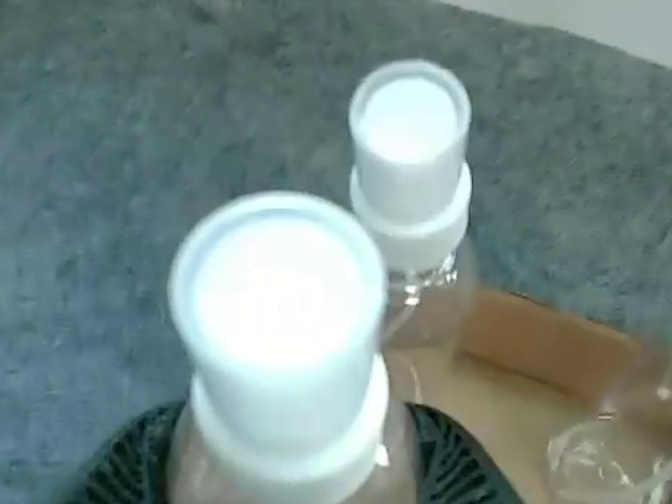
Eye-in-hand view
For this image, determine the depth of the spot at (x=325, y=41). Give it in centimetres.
around 31.9 cm
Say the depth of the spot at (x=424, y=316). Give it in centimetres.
around 14.7 cm
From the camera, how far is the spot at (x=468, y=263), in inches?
around 6.0 in
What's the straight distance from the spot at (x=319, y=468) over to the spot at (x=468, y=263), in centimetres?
around 9.0 cm
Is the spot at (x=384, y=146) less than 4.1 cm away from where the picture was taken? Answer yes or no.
no
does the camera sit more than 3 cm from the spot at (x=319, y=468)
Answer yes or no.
yes
